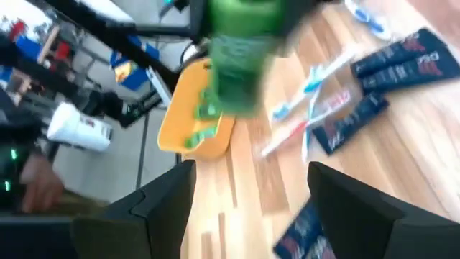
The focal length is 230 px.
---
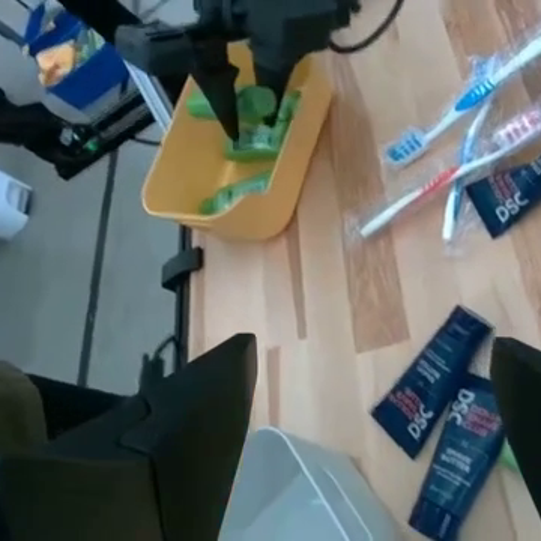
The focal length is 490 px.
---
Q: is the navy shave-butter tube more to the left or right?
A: right
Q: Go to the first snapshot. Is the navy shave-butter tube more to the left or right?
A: right
